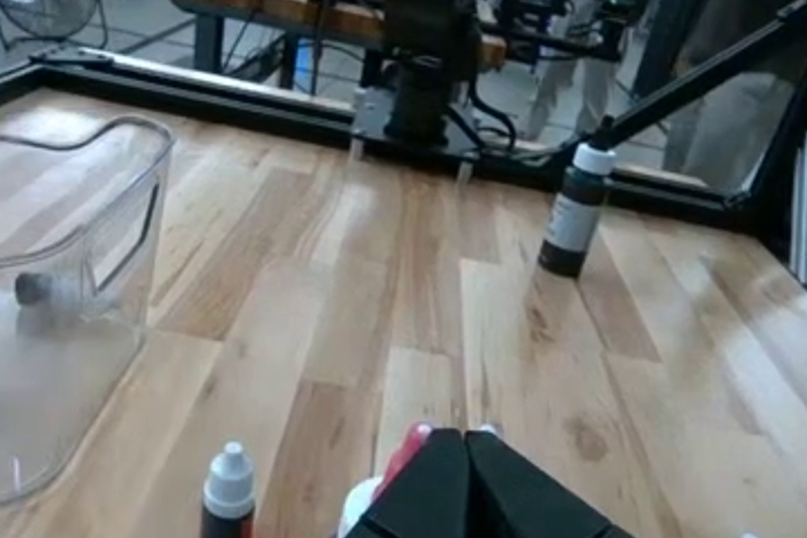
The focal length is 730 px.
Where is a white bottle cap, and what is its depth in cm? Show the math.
Pixel: (229, 492)
Endpoints: (229, 442), (229, 516)
Size in the image = 516 − 442 = 74 px
Real size ≈ 2.7 cm
Distance from the camera = focal length × real size / size in the image = 730 × 2.7 / 74 = 26.6 cm
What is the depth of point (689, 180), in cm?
78.5
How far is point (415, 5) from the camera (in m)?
0.632
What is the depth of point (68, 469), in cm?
29.2
